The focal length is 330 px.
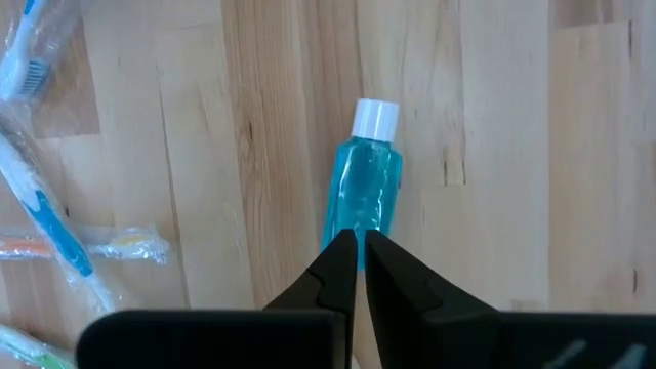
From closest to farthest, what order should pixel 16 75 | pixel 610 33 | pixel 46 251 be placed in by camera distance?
pixel 610 33, pixel 16 75, pixel 46 251

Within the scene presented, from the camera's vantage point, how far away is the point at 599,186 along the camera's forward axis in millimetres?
179

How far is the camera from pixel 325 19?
0.604 ft

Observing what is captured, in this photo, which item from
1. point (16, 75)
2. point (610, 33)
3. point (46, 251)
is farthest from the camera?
point (46, 251)

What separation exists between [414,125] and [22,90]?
0.233 metres

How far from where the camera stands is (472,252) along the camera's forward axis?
0.626 feet

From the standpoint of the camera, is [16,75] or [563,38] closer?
[563,38]

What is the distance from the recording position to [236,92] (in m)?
0.195

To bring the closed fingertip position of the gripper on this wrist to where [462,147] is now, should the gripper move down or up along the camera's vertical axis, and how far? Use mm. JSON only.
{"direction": "up", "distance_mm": 40}

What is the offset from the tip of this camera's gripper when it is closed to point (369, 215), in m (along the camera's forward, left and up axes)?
(0.068, -0.012, 0.003)

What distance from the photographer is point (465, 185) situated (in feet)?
0.612

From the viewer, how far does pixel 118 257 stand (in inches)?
8.39

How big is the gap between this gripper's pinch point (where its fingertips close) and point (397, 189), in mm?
80

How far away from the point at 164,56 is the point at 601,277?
0.281m

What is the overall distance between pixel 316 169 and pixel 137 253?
0.119 meters

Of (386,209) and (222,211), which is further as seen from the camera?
(222,211)

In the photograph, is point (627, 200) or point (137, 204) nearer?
point (627, 200)

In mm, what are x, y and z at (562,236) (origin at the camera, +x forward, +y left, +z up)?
(184, -131, -28)

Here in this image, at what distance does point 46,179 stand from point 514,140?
289 mm

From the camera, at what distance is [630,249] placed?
181mm

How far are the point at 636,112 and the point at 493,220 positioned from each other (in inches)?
3.55

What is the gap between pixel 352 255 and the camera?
0.276ft

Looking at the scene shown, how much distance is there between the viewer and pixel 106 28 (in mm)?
199

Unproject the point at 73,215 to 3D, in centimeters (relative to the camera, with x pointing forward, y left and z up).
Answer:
(21.7, 16.8, -2.0)

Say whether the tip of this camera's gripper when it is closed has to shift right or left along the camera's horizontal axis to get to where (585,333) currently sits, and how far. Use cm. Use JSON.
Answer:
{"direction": "right", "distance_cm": 1.7}

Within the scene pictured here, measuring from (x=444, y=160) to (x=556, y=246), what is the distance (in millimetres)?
79

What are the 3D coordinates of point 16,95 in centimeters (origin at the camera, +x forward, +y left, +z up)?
(19.9, 18.7, 5.4)
